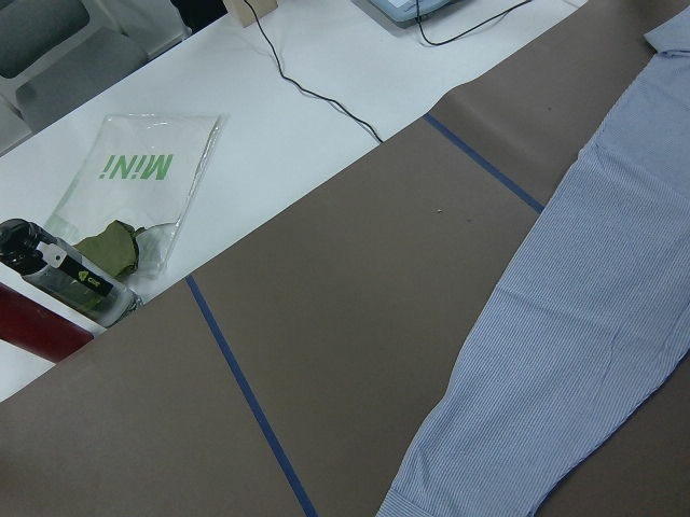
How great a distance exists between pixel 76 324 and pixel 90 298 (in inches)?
2.49

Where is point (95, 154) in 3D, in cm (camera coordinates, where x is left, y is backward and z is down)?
(50.7, -101.6, -21.7)

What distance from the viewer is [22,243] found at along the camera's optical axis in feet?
2.000

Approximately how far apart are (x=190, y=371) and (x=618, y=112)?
0.620 metres

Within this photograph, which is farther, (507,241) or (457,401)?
(507,241)

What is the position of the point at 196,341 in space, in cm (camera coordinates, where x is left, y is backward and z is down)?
(18.4, -62.0, 10.0)

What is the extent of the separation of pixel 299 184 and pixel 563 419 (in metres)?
0.548

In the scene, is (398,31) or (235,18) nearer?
(398,31)

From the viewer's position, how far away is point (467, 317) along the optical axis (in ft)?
1.804

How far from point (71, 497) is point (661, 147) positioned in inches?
31.17

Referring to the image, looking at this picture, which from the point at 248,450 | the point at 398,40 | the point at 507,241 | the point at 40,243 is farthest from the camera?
the point at 398,40

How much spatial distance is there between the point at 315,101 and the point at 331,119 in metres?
0.062

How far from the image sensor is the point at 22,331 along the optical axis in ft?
2.171

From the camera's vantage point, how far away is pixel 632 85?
0.647 m

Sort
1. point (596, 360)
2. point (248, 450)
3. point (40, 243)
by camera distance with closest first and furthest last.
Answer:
point (596, 360) → point (248, 450) → point (40, 243)

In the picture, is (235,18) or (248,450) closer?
(248,450)

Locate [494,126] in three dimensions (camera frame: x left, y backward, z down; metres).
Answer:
(-0.199, -0.671, -0.181)

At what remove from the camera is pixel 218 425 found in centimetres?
55.9

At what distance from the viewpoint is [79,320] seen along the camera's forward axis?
2.594 ft

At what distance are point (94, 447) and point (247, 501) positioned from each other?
20.8 centimetres

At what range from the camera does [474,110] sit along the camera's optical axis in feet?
2.274

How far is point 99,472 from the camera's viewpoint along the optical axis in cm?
56.6

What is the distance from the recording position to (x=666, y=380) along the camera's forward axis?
0.471 m
